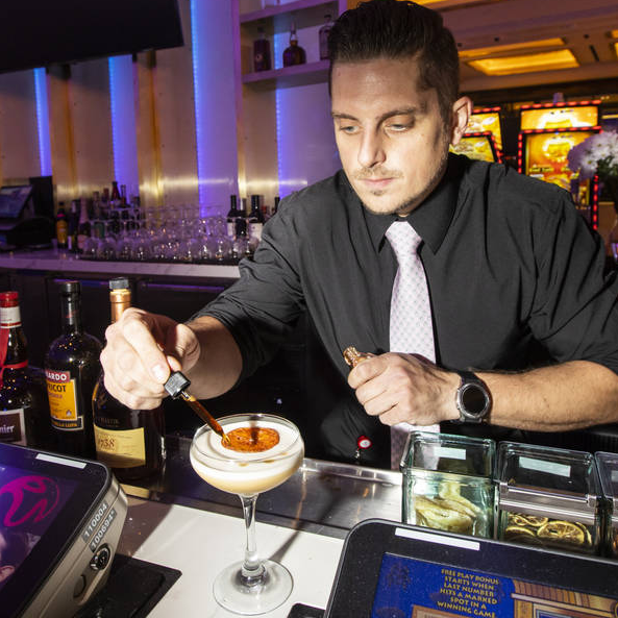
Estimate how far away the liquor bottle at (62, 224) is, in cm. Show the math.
Endpoints: (62, 204), (63, 249)
Real size ≈ 33.6 cm
Size in pixels = √((63 - 62)² + (249 - 204)²) = 45 px
Focal length ≈ 550 px
Depth = focal length × real size / size in pixels = 550 × 33.6 / 45 = 410.7 cm
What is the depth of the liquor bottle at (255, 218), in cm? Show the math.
Endpoints: (256, 194), (256, 243)
Real size ≈ 29.3 cm
Size in pixels = 243 - 194 = 49 px
Depth = focal length × real size / size in pixels = 550 × 29.3 / 49 = 328.9 cm
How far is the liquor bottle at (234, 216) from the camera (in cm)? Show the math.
Endpoints: (234, 193), (234, 239)
Real size ≈ 29.2 cm
Size in pixels = 239 - 193 = 46 px
Depth = focal length × real size / size in pixels = 550 × 29.2 / 46 = 349.1 cm
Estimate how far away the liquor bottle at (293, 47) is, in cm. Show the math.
Endpoints: (293, 26), (300, 65)
Real size ≈ 24.0 cm
Size in pixels = √((300 - 293)² + (65 - 26)²) = 40 px
Depth = focal length × real size / size in pixels = 550 × 24.0 / 40 = 330.0 cm
